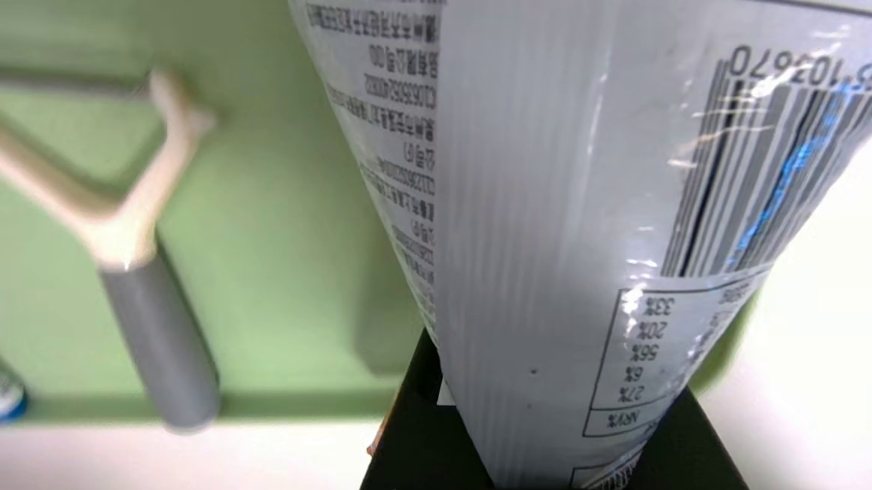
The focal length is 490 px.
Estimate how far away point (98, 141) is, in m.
0.141
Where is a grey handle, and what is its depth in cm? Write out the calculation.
Location: (164, 341)
Edge pixels: (131, 356), (197, 329)
Size in pixels = √((197 − 131)² + (356 − 329)²) = 71 px
Physical size ≈ 2.4 cm
Distance from the camera = focal length × physical size ÷ size in pixels = 490 × 2.4 ÷ 71 = 16.6 cm
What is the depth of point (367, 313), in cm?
18.2
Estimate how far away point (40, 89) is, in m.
0.132
